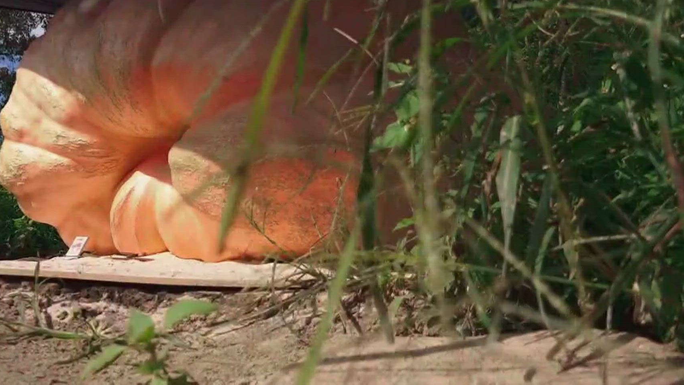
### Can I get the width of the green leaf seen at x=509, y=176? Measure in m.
Best guess: 0.040 meters.

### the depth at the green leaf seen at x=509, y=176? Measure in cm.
Maybe 215.1 centimeters.

